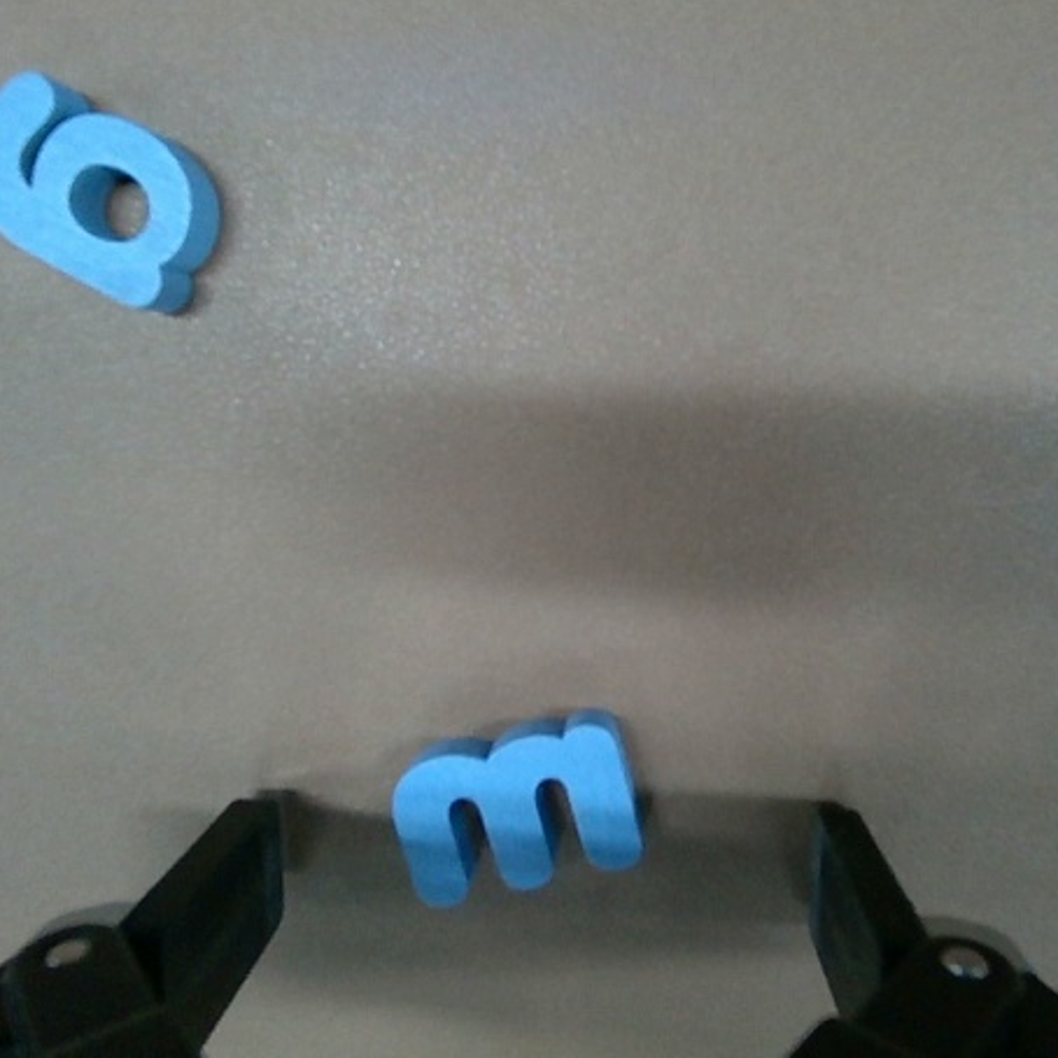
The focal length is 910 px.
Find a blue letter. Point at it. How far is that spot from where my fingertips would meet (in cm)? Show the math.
Where the fingertips would meet: at (547, 849), depth ≈ 16.4 cm
Blue letter: at (523, 805), depth ≈ 13.8 cm
Forward = object depth − fingertip depth = 13.8 − 16.4 = -2.6 cm
Right of the fingertips ≈ -0.2 cm
Down from the fingertips ≈ -1.7 cm
Straight-line distance = √(forward² + right² + down²) = √((-2.6)² + (-0.2)² + (-1.7)²) = 3.1 cm
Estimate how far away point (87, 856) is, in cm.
14.5
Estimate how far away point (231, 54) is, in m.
0.13
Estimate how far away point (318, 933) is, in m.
0.15
